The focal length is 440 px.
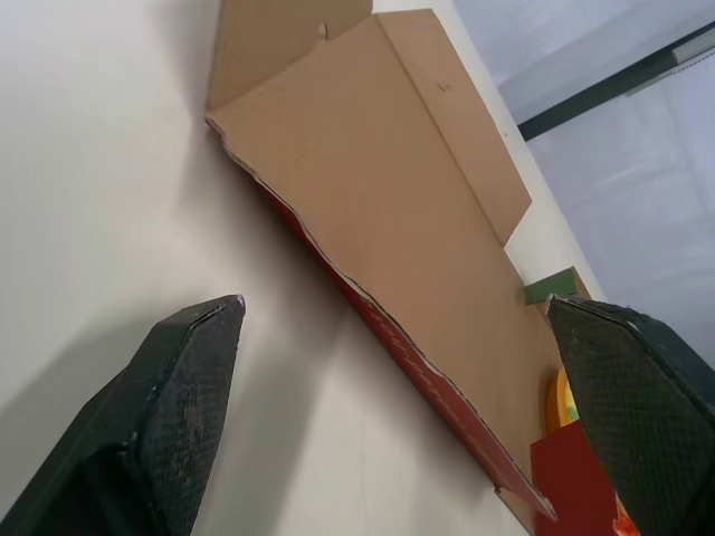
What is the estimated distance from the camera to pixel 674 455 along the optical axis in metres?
0.063

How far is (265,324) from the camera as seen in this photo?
13.2 centimetres

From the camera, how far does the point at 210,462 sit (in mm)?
79

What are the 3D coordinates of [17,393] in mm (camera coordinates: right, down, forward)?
(-62, 23, 80)

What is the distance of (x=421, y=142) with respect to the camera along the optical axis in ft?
0.973

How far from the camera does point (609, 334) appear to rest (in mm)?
78

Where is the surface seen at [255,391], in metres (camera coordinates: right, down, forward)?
(-0.028, 0.033, 0.120)

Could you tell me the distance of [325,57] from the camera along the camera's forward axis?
0.693ft

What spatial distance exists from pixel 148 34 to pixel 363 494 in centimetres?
15.8

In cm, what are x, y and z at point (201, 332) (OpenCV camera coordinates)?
(-2.7, 1.1, 7.5)

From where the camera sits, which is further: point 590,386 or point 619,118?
point 619,118

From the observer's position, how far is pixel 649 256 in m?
0.825

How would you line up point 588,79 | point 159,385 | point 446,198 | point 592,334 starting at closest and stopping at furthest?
1. point 159,385
2. point 592,334
3. point 446,198
4. point 588,79

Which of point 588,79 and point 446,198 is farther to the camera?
point 588,79

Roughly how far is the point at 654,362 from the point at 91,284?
0.356 ft

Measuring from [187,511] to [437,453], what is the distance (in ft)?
0.439

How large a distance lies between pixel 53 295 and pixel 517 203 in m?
0.341

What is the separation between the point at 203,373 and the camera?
76 millimetres

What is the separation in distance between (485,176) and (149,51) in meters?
0.271

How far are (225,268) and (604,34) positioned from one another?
2.514 feet

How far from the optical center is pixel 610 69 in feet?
2.264

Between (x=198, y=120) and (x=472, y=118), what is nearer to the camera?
(x=198, y=120)

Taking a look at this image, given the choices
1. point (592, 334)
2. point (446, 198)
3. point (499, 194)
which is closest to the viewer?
point (592, 334)
